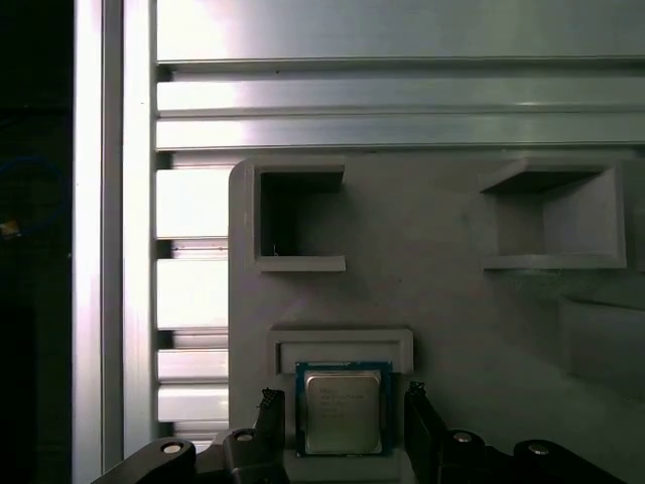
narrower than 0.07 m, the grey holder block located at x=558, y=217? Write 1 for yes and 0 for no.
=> 1
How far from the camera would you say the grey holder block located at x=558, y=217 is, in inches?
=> 6.2 in.
